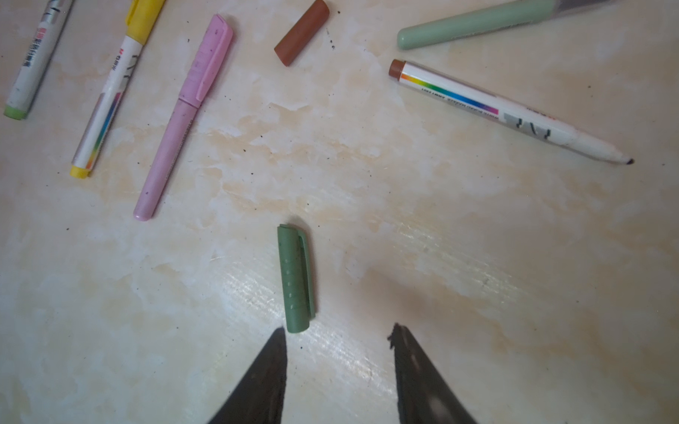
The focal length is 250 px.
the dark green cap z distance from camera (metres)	0.147
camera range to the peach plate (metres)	no peach plate visible
